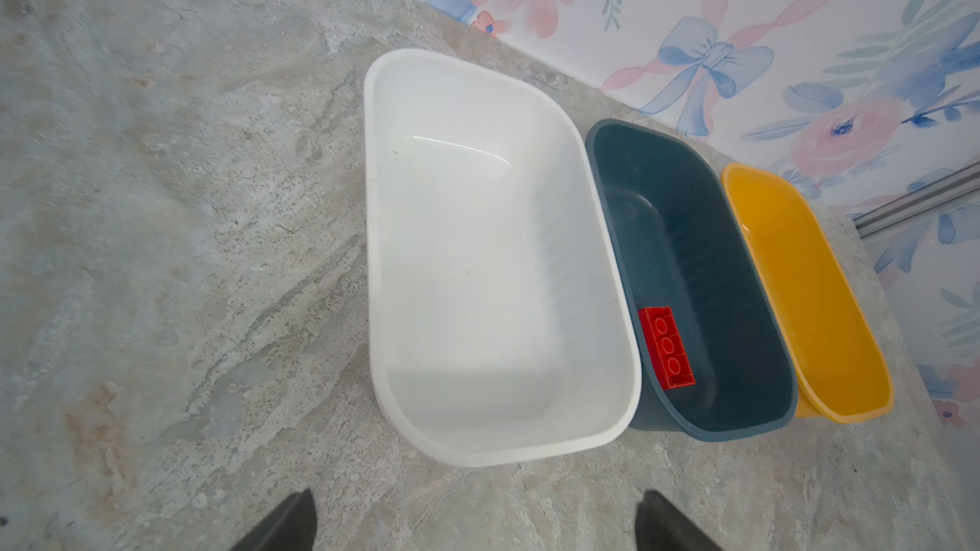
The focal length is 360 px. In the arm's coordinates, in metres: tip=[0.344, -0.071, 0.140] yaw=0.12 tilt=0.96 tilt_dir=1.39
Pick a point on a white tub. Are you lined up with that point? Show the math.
White tub: pixel (506, 365)
Going straight down, the gripper lands at: (383, 497)
Gap right in the image ≈ 0.078 m
Gap up in the image ≈ 0.076 m
Image right, in the arm's axes = (cos(yaw), sin(yaw)) = (cos(0.12), sin(0.12)) = (0.993, 0.120)
Image up, in the arm's axes = (-sin(yaw), cos(yaw)) = (-0.120, 0.993)
Move = gap right · image right + gap up · image up = 0.078 · (0.993, 0.120) + 0.076 · (-0.120, 0.993) = (0.068, 0.085) m
Target = tip + move = (0.344, -0.071) + (0.068, 0.085) = (0.412, 0.014) m
Distance to move = √(0.068² + 0.085²) = 0.109 m
Lined up (within 0.02 m)? 0.109 ≥ 0.02, so no
